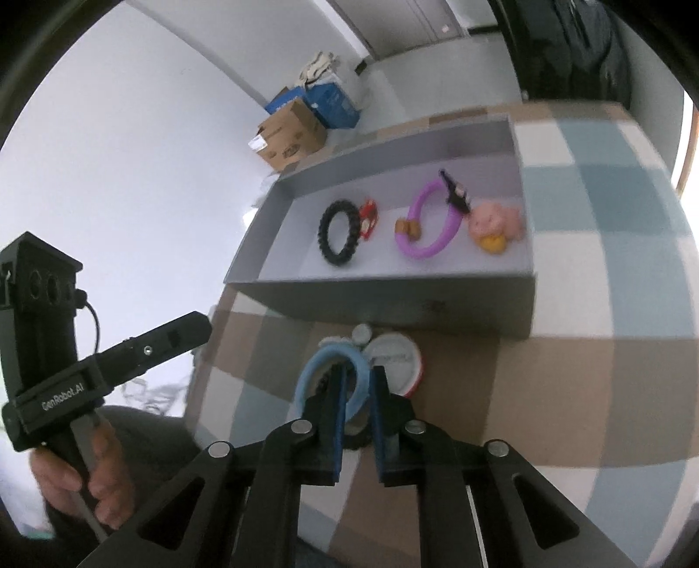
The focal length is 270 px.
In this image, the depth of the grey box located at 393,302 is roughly 5 inches.
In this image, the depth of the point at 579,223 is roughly 5 inches.
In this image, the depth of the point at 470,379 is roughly 5 inches.
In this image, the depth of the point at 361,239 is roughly 8 inches.
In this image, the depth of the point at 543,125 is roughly 6 inches.
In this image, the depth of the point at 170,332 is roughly 5 inches.
